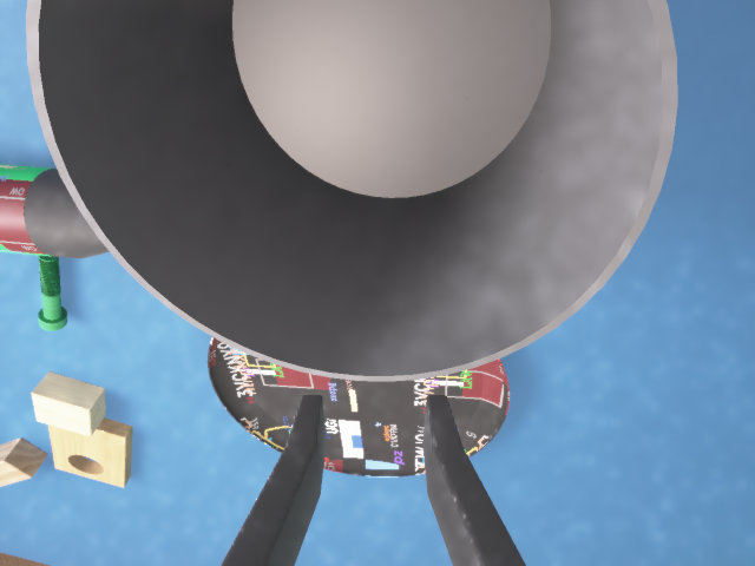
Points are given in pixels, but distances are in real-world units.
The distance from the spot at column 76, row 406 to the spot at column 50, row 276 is 4.6 inches.
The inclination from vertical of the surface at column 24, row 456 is 0 deg.
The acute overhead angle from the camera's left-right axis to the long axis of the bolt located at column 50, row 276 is 69 deg.
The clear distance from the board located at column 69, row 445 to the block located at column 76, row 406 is 0.2 inches.
